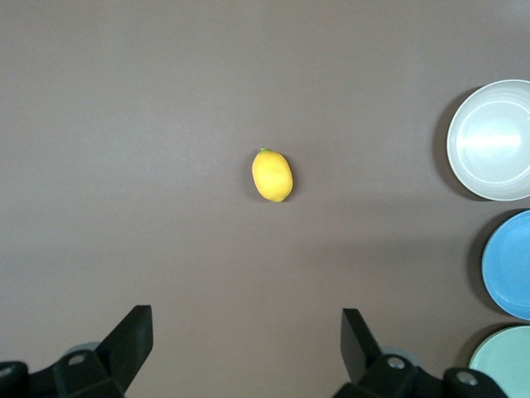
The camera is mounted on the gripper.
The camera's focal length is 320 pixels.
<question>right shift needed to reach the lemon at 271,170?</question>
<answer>yes</answer>
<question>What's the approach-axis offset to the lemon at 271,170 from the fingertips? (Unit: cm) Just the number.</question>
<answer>35.2</answer>
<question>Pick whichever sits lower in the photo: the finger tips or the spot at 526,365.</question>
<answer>the spot at 526,365</answer>
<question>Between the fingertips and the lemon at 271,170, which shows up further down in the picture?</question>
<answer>the fingertips</answer>
